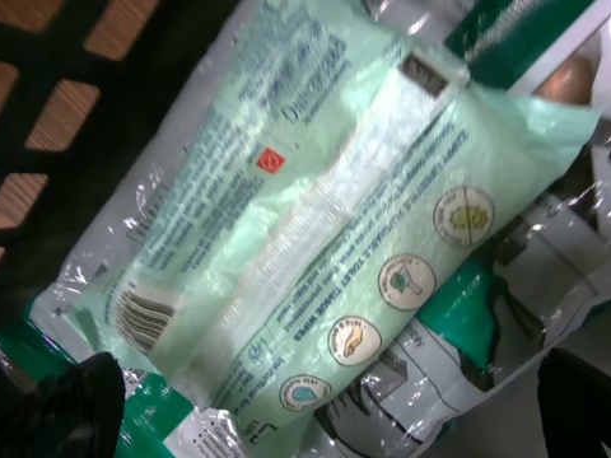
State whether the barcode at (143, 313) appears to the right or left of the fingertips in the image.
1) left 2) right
1
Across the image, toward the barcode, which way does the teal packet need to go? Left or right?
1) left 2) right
1
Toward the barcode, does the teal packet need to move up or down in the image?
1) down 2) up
1
